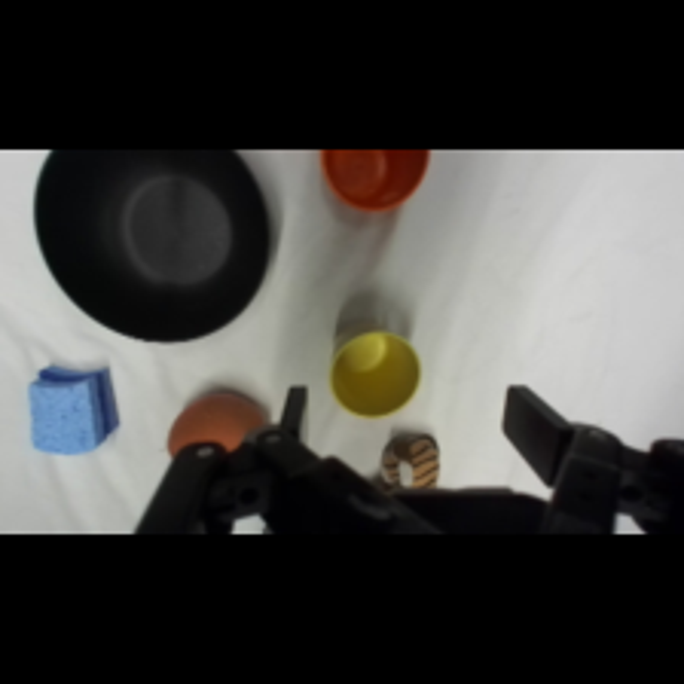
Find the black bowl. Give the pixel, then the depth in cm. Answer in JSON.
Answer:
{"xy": [154, 236], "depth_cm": 33.8}

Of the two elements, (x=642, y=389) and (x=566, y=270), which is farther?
(x=642, y=389)

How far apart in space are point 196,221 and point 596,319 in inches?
16.74

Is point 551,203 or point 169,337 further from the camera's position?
point 551,203

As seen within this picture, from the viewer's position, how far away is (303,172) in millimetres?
336

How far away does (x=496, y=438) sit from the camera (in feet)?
1.428

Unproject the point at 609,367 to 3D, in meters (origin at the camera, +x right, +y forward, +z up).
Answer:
(0.305, 0.423, -0.025)

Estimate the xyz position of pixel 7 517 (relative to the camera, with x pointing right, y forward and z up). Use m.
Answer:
(-0.372, 0.409, -0.190)

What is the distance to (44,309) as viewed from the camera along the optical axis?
0.350 metres

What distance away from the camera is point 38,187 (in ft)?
0.884

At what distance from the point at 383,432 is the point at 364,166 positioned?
10.86 inches

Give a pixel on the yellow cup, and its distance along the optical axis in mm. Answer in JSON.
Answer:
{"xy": [377, 374], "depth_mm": 376}

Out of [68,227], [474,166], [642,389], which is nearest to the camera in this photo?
[68,227]

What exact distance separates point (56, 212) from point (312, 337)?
0.766 ft

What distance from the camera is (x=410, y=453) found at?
1.286 ft

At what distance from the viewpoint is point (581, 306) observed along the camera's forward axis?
398 millimetres

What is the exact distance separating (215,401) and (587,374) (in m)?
0.408

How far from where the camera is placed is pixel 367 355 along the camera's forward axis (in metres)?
0.385

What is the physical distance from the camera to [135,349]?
0.368 metres
